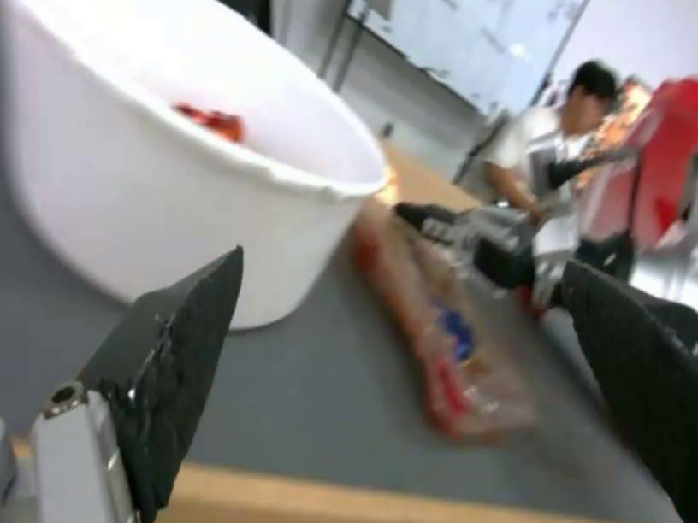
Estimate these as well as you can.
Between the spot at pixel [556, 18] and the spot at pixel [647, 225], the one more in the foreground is the spot at pixel [647, 225].
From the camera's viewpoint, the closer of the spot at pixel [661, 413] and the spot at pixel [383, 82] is the spot at pixel [661, 413].
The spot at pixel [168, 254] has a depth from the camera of 8.2 in.
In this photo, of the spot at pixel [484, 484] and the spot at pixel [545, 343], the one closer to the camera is the spot at pixel [484, 484].
